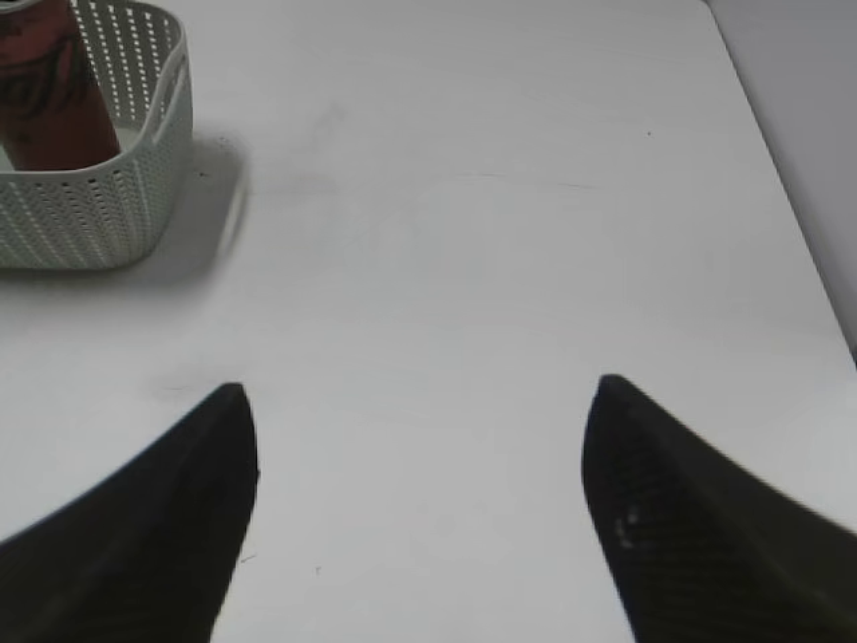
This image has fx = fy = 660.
From the wrist camera view, how far is the cola seen at (54,81) from the fingertips? Tell me briefly.
The gap is 29.5 centimetres.
Determine how far the end effector tips are from the basket seen at (94,201). Tell me briefly.
26.8 centimetres in a straight line.
